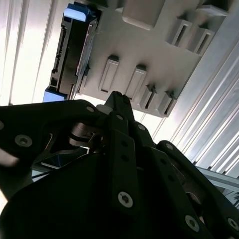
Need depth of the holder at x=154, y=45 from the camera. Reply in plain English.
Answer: The camera is separated from the holder at x=154, y=45 by 0.308 metres.
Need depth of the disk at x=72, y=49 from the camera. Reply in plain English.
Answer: The camera is separated from the disk at x=72, y=49 by 0.162 metres.
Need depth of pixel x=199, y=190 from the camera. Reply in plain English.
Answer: The camera is separated from pixel x=199, y=190 by 0.104 metres.
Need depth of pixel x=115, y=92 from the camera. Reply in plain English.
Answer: The camera is separated from pixel x=115, y=92 by 0.164 metres.
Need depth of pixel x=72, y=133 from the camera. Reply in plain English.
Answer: The camera is separated from pixel x=72, y=133 by 0.112 metres.
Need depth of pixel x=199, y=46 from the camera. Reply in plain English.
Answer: The camera is separated from pixel x=199, y=46 by 0.298 metres.
